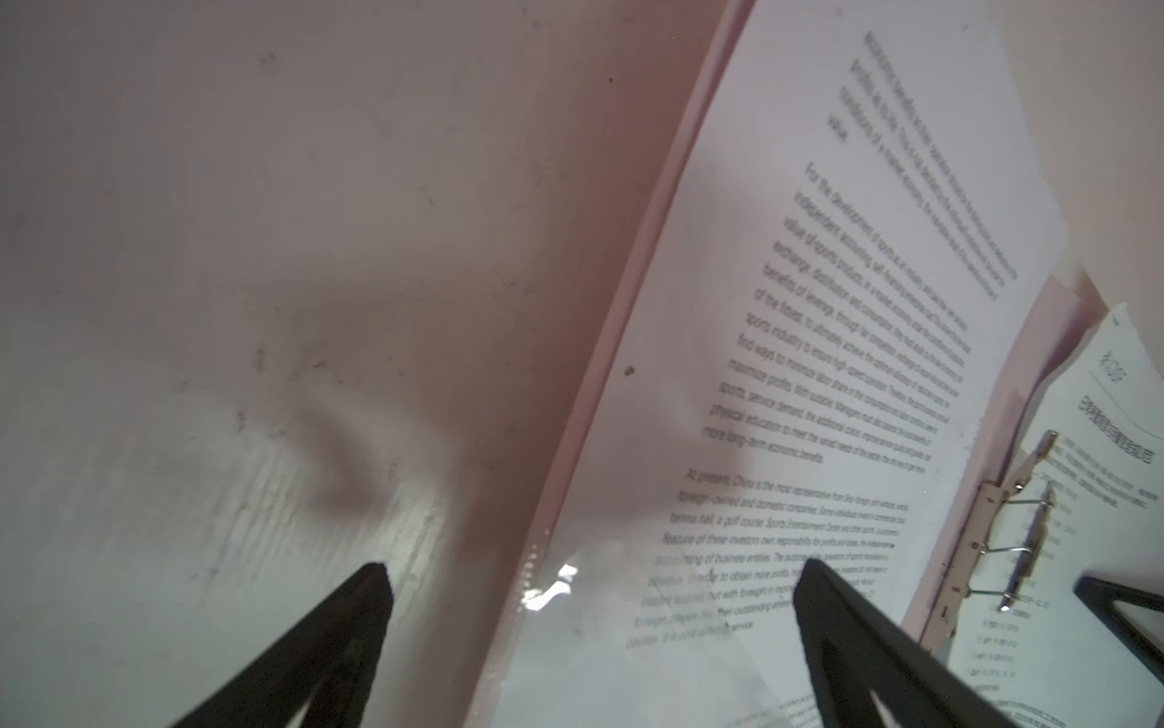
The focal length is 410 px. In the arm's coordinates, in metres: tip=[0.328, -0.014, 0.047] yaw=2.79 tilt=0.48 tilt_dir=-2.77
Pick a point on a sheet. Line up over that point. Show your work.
Sheet: at (862, 236)
Going straight down, the gripper lands at: (537, 508)
Offset right in the picture: about 0.091 m
Offset up in the picture: about 0.079 m
Picture right, in the arm's axes = (cos(yaw), sin(yaw)) = (cos(2.79), sin(2.79)) = (-0.939, 0.344)
Picture up, in the arm's axes = (-sin(yaw), cos(yaw)) = (-0.344, -0.939)
Move = offset right * picture right + offset up * picture up = 0.091 * (-0.939, 0.344) + 0.079 * (-0.344, -0.939) = (-0.113, -0.043) m
Target = tip + move = (0.328, -0.014) + (-0.113, -0.043) = (0.215, -0.057) m
Distance to move = sqrt((-0.113)^2 + (-0.043)^2) = 0.121 m
Lined up before moving (within 0.02 m)? 0.121 >= 0.02, so no
